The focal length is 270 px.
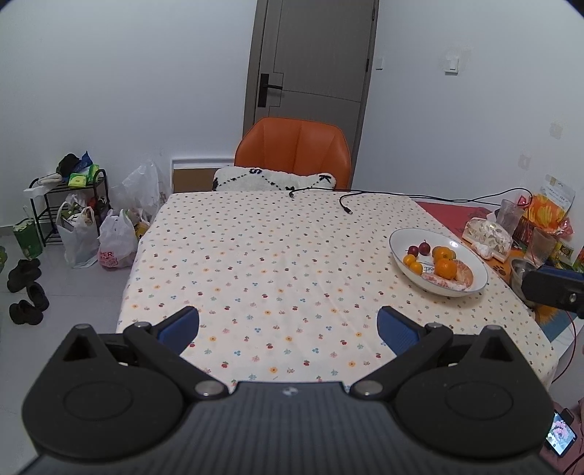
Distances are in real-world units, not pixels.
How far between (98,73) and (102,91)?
14.8 centimetres

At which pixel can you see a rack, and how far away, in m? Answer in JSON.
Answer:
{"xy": [60, 189], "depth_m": 1.327}

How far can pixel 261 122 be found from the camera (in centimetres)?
108.5

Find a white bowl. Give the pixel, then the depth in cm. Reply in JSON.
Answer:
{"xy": [400, 239], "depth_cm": 50.0}

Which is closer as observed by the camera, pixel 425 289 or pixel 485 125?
pixel 425 289

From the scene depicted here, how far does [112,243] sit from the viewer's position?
1.328 metres

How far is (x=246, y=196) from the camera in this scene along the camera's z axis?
66.7 centimetres

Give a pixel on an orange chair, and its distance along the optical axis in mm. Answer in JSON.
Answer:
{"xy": [294, 149], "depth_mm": 1116}

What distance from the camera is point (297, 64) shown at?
5.117ft

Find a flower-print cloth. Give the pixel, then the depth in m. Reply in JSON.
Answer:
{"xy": [263, 262], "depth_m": 0.436}

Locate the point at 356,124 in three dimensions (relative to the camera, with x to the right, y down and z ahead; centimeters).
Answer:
(50.3, -91.2, 188.9)

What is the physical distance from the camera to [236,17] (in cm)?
128.7

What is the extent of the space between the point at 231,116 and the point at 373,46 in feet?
3.927

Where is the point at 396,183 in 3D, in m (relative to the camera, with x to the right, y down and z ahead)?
(0.666, -0.378, 1.588)

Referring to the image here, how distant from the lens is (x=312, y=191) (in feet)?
2.491

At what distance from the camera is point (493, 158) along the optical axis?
881mm

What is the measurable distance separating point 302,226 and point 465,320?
36.4 cm

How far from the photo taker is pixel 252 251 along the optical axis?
0.460 m

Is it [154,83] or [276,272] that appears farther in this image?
[154,83]

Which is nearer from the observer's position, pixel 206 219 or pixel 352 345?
pixel 352 345

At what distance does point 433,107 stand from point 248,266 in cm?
136.6
